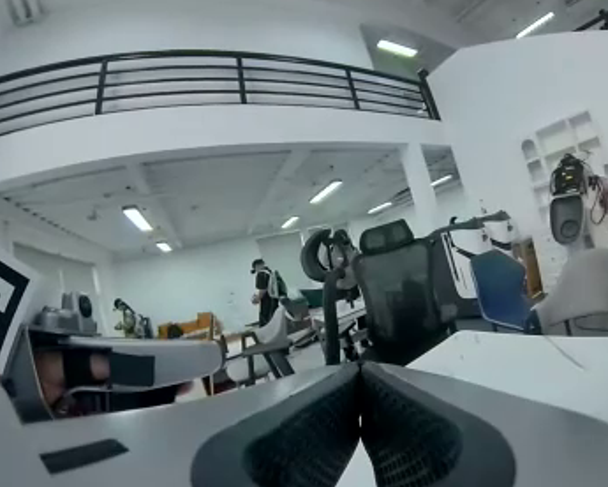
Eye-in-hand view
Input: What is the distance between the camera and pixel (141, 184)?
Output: roughly 298 cm
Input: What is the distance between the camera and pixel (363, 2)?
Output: roughly 353 cm
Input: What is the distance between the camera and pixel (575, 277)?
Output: roughly 72 cm
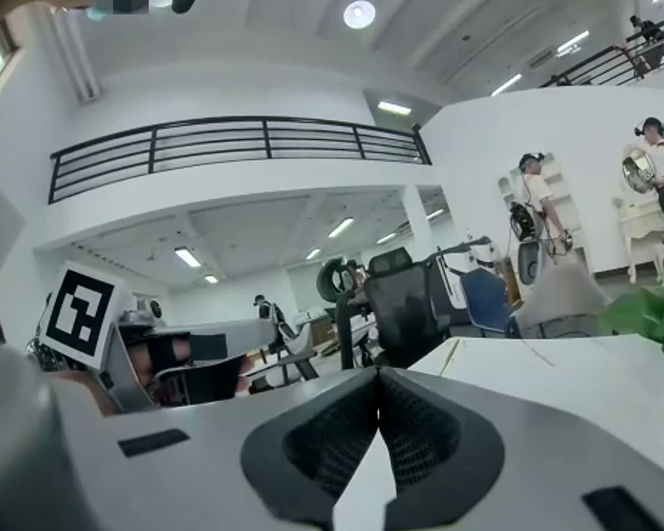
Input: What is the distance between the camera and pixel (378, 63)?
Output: roughly 377 cm
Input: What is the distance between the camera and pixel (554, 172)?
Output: roughly 170 cm
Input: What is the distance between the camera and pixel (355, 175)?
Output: roughly 296 cm
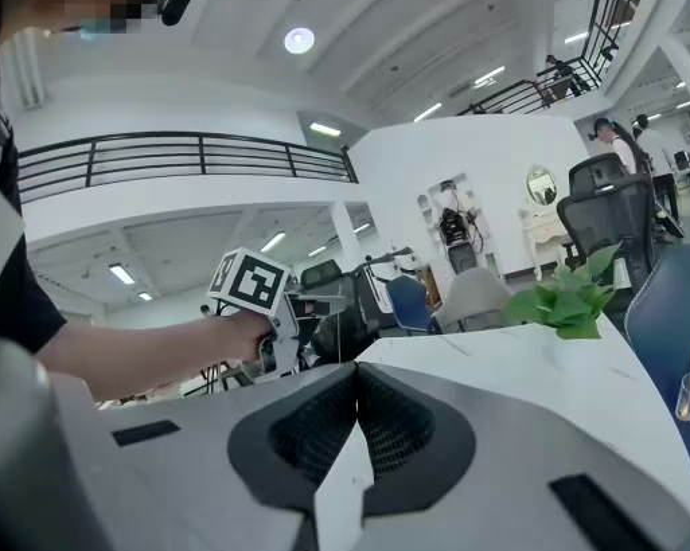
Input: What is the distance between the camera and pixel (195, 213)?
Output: roughly 214 cm
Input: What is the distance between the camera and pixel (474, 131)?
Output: roughly 236 cm
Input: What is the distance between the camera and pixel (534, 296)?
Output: roughly 25 cm
